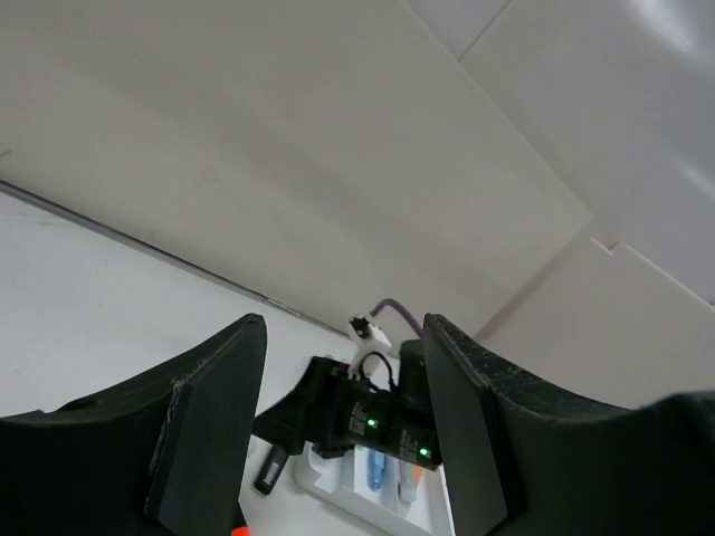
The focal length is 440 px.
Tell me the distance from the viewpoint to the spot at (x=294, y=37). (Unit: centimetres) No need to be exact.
63cm
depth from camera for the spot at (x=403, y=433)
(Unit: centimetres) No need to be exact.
42cm
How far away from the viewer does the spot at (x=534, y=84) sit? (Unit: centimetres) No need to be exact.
78cm
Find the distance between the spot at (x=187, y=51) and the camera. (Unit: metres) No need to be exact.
0.60m
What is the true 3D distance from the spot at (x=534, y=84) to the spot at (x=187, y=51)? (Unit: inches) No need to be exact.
23in
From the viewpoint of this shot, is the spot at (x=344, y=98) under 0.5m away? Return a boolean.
False
